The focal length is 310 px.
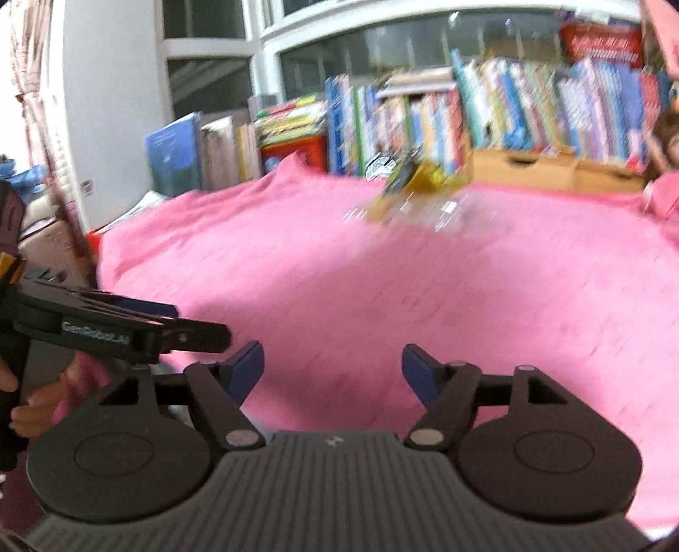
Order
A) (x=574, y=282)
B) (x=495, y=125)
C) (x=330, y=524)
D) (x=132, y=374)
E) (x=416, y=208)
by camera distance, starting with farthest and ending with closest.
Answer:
(x=495, y=125)
(x=416, y=208)
(x=574, y=282)
(x=132, y=374)
(x=330, y=524)

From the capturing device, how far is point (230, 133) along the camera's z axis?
779 mm

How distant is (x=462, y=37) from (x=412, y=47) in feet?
0.565

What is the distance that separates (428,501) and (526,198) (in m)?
0.606

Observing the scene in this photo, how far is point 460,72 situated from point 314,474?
78.1 cm

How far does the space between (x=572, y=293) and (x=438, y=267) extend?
140mm

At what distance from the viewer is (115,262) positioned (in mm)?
434

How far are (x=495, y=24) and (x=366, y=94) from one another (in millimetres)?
489

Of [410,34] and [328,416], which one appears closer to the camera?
[328,416]

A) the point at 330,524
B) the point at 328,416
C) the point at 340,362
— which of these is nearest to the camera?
the point at 330,524

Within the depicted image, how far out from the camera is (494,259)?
0.312 metres

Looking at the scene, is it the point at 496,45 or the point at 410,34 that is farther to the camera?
the point at 410,34

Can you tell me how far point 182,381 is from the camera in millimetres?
79

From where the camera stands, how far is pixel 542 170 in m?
0.538

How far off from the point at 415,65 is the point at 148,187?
894 mm

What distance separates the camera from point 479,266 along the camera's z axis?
0.303m

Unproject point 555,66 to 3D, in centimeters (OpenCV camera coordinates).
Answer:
(48.1, -44.6, 45.5)

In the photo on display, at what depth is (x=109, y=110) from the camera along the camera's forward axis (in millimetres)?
607

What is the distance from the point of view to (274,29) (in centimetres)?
90.6

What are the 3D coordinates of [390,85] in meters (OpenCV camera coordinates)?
(0.136, -0.457, 0.680)

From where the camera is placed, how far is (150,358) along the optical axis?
0.129m

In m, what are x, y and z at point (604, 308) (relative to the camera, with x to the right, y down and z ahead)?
(0.234, 0.032, 0.201)

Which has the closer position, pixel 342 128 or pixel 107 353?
pixel 107 353
